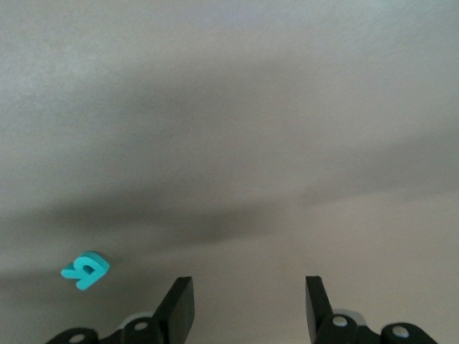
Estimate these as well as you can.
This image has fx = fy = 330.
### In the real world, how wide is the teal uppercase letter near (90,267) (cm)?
roughly 3.1 centimeters

